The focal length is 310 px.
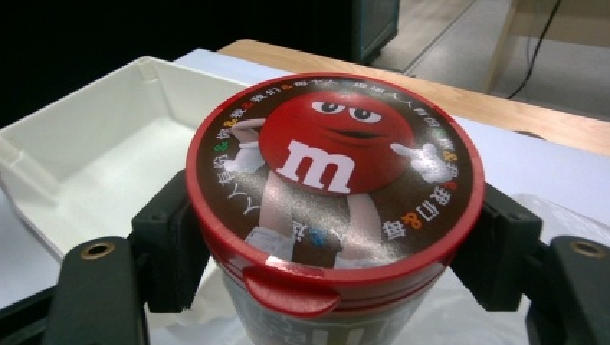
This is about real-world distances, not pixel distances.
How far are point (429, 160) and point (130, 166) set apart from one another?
0.374 m

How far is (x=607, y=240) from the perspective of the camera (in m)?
0.238

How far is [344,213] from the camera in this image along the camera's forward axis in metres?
0.064

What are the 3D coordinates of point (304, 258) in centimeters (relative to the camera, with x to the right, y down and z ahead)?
(0.0, 1.6, 5.8)

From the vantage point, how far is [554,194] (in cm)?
27.3

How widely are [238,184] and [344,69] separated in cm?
47.4

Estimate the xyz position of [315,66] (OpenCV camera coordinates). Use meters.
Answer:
(0.021, -0.178, 0.523)

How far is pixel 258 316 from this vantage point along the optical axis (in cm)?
7.2

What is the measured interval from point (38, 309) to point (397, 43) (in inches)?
86.05

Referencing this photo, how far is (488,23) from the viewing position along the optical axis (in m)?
2.025

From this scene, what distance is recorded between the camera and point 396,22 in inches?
72.75

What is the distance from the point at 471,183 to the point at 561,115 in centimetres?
41.0

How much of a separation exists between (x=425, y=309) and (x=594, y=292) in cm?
18.0

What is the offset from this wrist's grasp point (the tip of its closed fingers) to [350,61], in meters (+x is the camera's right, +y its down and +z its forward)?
(0.222, -0.563, 1.427)

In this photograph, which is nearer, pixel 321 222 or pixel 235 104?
pixel 321 222

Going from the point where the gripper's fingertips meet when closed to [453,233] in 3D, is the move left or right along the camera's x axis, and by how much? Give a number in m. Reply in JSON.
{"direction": "right", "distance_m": 0.021}

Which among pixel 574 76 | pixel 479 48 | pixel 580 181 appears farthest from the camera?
pixel 479 48

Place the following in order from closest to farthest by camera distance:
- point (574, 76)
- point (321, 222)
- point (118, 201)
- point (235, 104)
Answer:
point (321, 222), point (235, 104), point (118, 201), point (574, 76)

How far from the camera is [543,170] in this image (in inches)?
11.53

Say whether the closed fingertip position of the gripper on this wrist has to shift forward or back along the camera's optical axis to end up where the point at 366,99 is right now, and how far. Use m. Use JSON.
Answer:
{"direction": "back", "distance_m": 0.022}

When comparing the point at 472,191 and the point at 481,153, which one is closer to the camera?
the point at 472,191

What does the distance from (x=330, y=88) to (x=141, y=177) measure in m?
0.321

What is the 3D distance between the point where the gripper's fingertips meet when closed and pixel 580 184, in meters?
0.290

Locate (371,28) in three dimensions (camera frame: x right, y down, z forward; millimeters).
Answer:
(363, -772, 1652)

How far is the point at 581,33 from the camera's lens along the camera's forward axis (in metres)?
1.060

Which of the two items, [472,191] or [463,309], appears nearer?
[472,191]

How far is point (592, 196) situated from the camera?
0.267 m
